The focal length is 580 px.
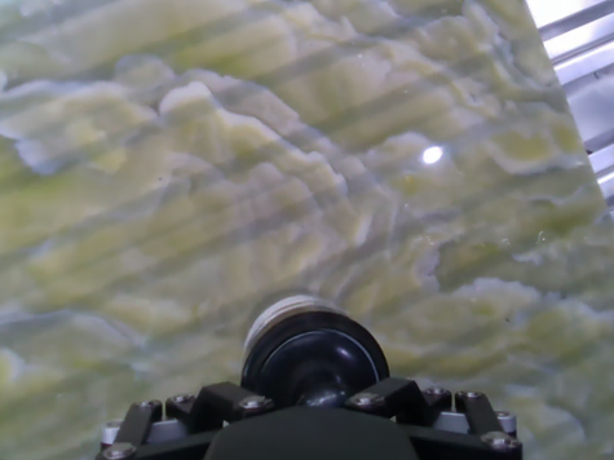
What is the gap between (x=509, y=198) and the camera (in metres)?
0.38

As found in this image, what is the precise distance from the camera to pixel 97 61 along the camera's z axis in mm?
346

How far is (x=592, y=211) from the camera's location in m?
0.38

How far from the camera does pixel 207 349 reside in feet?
1.16

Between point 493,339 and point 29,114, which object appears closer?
point 29,114

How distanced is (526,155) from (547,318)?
0.11 m

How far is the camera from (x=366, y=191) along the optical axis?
1.195 feet

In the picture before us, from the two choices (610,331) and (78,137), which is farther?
(610,331)

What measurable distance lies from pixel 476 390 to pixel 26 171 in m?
0.30

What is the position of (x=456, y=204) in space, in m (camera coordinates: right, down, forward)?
(0.096, -0.016, 0.371)

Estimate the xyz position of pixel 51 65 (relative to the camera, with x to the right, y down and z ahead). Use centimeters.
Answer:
(-14.8, -9.6, 34.3)

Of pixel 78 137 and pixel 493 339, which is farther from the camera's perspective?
pixel 493 339

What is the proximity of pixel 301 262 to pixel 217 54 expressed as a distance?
13.6 cm

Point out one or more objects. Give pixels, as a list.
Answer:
- black lid [316, 359]

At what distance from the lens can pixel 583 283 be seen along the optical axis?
1.251 feet

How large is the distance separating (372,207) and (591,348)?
0.17 m

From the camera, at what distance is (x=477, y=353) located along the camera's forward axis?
37.3cm

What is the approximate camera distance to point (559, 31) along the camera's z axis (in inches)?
15.00
